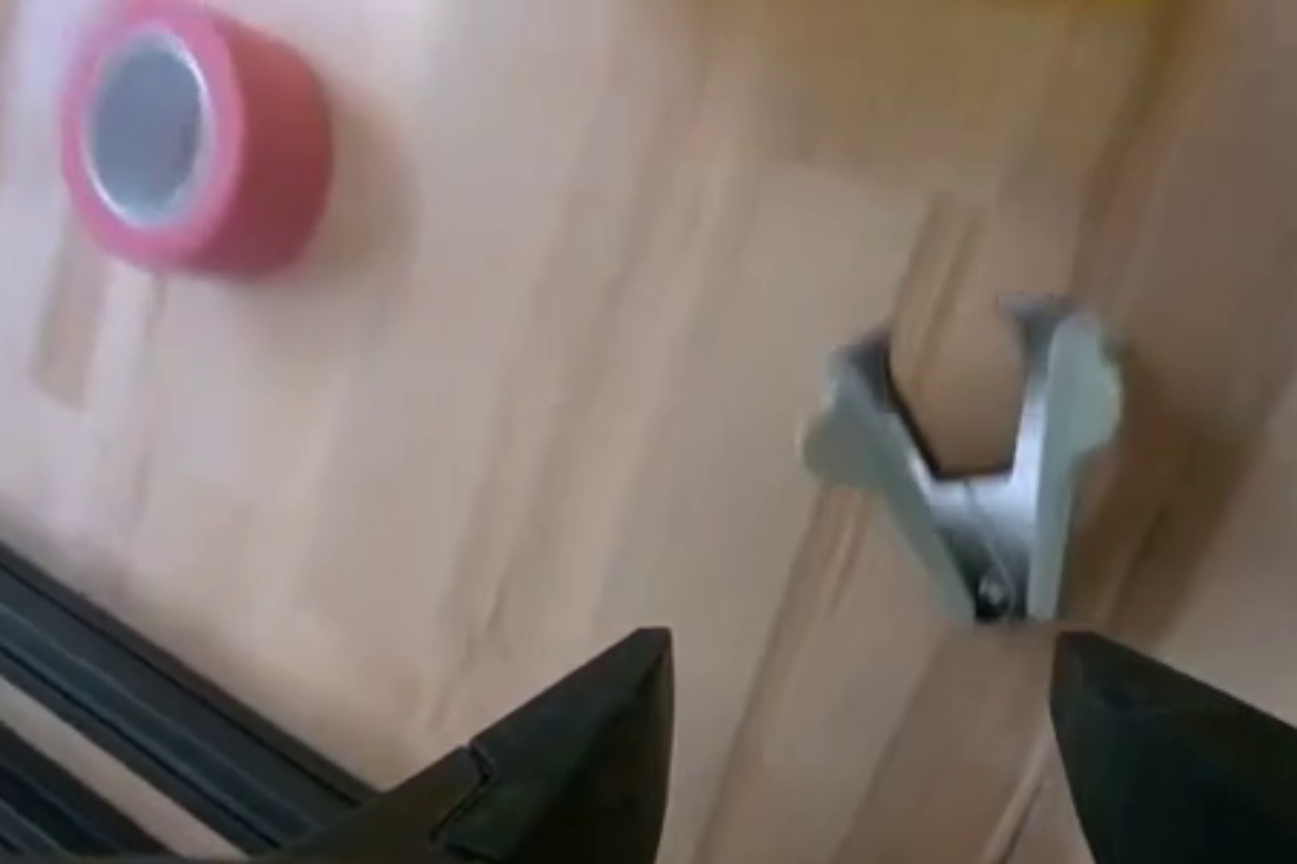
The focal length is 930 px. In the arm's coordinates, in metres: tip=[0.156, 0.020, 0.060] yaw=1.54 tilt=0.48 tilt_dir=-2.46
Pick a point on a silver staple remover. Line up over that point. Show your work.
Silver staple remover: at (968, 472)
Going straight down, the gripper lands at: (954, 625)
Gap right in the image: about 0.004 m
Gap up in the image: about 0.029 m
Image right, in the arm's axes = (cos(yaw), sin(yaw)) = (cos(1.54), sin(1.54)) = (0.031, 1.000)
Image up, in the arm's axes = (-sin(yaw), cos(yaw)) = (-1.000, 0.031)
Move = gap right * image right + gap up * image up = 0.004 * (0.031, 1.000) + 0.029 * (-1.000, 0.031) = (-0.029, 0.005) m
Goal = tip + move = (0.156, 0.020) + (-0.029, 0.005) = (0.127, 0.025) m
Length of the move = sqrt((-0.029)^2 + 0.005^2) = 0.029 m
Already lined up (within 0.02 m)? 0.029 >= 0.02, so no
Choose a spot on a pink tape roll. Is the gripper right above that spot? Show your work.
Pink tape roll: at (193, 142)
Going straight down, the gripper lands at: (954, 625)
Gap right in the image: about -0.165 m
Gap up in the image: about 0.107 m
Image right, in the arm's axes = (cos(yaw), sin(yaw)) = (cos(1.54), sin(1.54)) = (0.031, 1.000)
Image up, in the arm's axes = (-sin(yaw), cos(yaw)) = (-1.000, 0.031)
Move = gap right * image right + gap up * image up = -0.165 * (0.031, 1.000) + 0.107 * (-1.000, 0.031) = (-0.112, -0.162) m
Goal = tip + move = (0.156, 0.020) + (-0.112, -0.162) = (0.044, -0.142) m
Length of the move = sqrt((-0.112)^2 + (-0.162)^2) = 0.197 m
Lined up (within 0.02 m)? 0.197 >= 0.02, so no
